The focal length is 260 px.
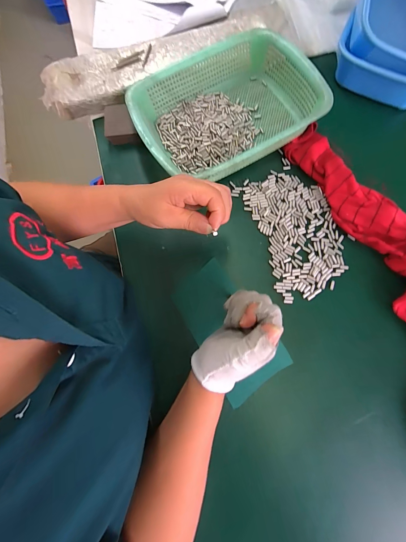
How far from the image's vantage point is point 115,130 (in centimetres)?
44.0

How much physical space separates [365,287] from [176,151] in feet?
1.25

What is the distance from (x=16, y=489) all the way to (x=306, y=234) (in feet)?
1.32

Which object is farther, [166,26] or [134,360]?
[166,26]

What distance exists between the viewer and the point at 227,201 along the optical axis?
300 mm

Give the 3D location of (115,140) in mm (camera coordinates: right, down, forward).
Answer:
(-154, -239, 456)

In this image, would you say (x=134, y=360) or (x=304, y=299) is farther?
(x=304, y=299)

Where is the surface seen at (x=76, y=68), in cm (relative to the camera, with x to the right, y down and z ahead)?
(-22.6, -36.9, 44.6)

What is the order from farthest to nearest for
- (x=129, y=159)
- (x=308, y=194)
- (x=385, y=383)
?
(x=129, y=159)
(x=308, y=194)
(x=385, y=383)

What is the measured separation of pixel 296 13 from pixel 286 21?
1.38 inches

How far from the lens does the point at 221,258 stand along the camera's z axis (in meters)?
0.41

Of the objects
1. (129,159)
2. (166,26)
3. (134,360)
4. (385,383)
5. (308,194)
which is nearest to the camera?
(134,360)

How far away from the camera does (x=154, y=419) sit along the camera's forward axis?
1.168 ft

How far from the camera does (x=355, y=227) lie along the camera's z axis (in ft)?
1.28

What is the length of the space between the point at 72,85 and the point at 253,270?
0.46 meters

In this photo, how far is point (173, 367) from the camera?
37.9 cm

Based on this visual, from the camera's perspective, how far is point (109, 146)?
0.47m

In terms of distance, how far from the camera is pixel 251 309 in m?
0.29

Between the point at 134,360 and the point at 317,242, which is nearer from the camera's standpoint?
the point at 134,360

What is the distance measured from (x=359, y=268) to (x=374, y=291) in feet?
0.13

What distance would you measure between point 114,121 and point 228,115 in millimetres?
204

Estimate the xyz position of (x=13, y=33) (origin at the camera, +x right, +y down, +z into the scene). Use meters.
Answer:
(-0.942, -1.199, 1.236)

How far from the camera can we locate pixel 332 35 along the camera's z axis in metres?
0.49
